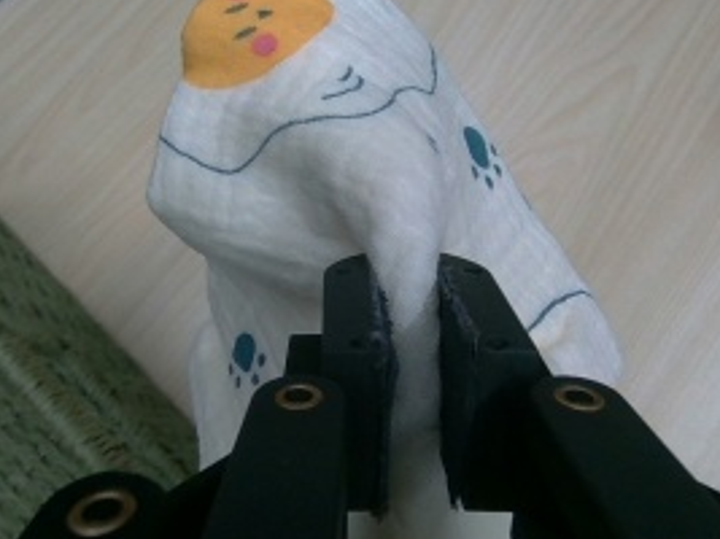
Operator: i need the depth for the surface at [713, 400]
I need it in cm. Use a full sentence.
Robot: Relative to the camera, the surface at [713, 400] sits at a depth of 27.6 centimeters.
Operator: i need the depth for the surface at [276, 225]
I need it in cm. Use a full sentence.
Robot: Relative to the camera, the surface at [276, 225] sits at a depth of 12.2 centimeters.
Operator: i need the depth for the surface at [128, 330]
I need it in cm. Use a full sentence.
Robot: Relative to the camera, the surface at [128, 330] sits at a depth of 30.7 centimeters.
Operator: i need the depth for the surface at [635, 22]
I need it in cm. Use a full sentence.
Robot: Relative to the camera, the surface at [635, 22] sits at a depth of 34.8 centimeters.
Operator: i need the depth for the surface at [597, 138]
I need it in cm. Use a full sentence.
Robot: Relative to the camera, the surface at [597, 138] sits at a depth of 32.4 centimeters.
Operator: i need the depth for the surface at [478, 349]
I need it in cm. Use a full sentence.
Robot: Relative to the camera, the surface at [478, 349] sits at a depth of 7.8 centimeters.
